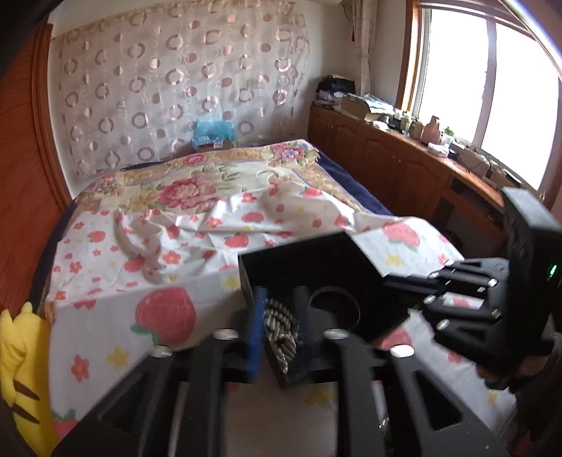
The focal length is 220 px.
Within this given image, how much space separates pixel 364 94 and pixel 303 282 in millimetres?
2052

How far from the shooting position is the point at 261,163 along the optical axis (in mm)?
1149

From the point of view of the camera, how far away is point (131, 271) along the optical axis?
0.532 metres

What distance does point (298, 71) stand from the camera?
1554 mm

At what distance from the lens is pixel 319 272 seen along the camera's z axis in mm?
258

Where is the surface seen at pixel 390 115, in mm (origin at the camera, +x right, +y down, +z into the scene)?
(889, -999, 1378)

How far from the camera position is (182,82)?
1275mm

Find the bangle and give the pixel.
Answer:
[333,302]

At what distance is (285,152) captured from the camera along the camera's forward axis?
1244 mm

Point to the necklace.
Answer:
[279, 334]

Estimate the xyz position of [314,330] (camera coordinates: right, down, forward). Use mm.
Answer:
(14, 37, 82)

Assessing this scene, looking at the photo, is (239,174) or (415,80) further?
(415,80)

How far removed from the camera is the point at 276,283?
24.1 cm

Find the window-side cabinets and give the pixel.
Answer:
(404,168)

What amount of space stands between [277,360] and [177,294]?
15.1 cm

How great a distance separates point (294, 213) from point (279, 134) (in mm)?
1504

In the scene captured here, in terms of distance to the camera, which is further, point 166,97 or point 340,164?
point 340,164

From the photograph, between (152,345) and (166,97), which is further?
(166,97)

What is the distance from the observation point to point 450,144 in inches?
42.57

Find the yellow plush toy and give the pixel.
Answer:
(21, 369)

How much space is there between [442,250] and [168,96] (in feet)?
6.414

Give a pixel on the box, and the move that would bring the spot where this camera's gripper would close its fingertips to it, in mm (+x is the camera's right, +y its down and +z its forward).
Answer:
[309, 260], offset (33, -10, 117)
